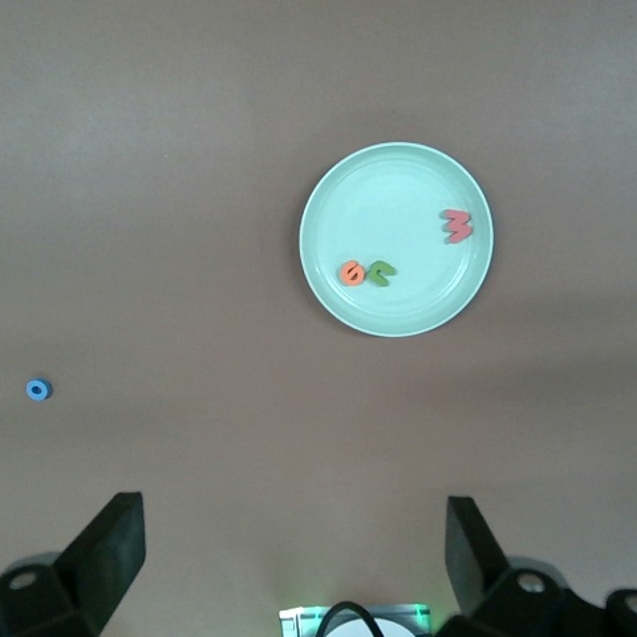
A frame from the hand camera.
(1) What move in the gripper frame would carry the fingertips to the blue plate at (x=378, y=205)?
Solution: right: 2.4 inches, then up: 5.4 inches, then forward: 15.5 inches
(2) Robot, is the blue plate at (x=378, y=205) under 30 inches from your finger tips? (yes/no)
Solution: yes
